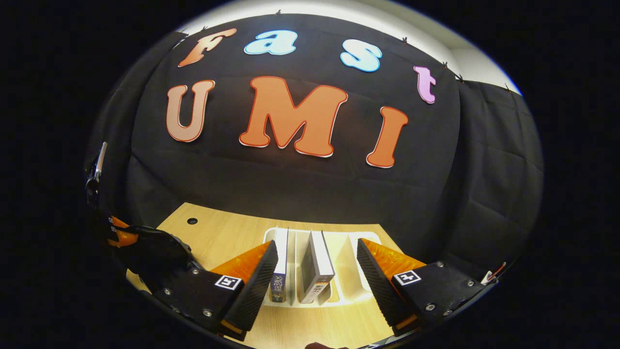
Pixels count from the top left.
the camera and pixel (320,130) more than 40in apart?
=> no
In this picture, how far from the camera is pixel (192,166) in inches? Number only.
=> 21.6
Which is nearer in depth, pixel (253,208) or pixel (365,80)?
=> pixel (365,80)
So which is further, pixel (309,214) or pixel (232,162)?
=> pixel (309,214)
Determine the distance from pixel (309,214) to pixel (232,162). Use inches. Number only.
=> 17.0
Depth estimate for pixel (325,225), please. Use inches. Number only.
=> 29.1
